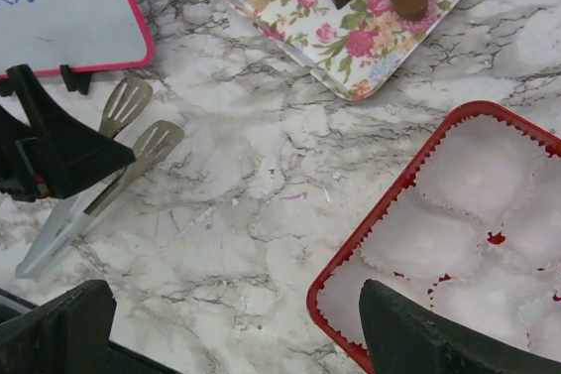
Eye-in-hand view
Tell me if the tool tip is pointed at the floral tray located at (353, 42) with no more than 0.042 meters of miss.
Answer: Nope
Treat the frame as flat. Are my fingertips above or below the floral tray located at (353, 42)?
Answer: Below
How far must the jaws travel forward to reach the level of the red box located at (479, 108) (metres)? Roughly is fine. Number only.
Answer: 0.16
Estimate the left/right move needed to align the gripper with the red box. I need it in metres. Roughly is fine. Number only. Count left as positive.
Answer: -0.15
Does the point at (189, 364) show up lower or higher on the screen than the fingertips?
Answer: Lower
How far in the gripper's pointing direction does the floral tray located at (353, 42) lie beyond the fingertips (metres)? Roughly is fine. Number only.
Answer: 0.28
